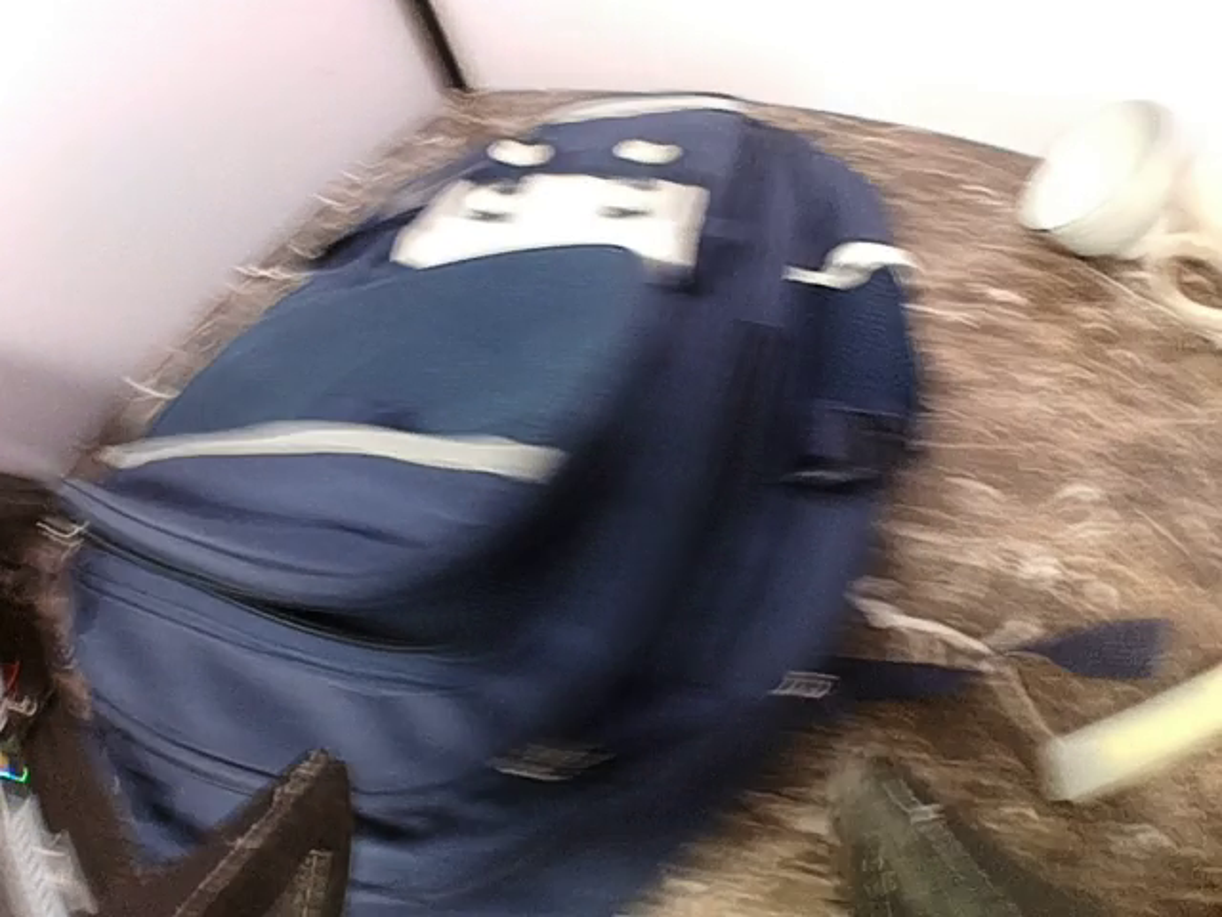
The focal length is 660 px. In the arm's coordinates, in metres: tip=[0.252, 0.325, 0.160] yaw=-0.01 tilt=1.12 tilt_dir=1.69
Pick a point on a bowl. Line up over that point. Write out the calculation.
Bowl: pixel (1100, 190)
Where the gripper would land: (706, 846)
Error right in the image ≈ 0.291 m
Error up in the image ≈ 0.295 m
Image right, in the arm's axes = (cos(yaw), sin(yaw)) = (cos(-0.01), sin(-0.01)) = (1.000, -0.010)
Image up, in the arm's axes = (-sin(yaw), cos(yaw)) = (0.010, 1.000)
Move = error right · image right + error up · image up = 0.291 · (1.000, -0.010) + 0.295 · (0.010, 1.000) = (0.294, 0.292) m
Goal = tip + move = (0.252, 0.325) + (0.294, 0.292) = (0.546, 0.617) m
Distance to move = √(0.294² + 0.292²) = 0.414 m
Lined up to begin with (within 0.02 m)? 0.414 ≥ 0.02, so no
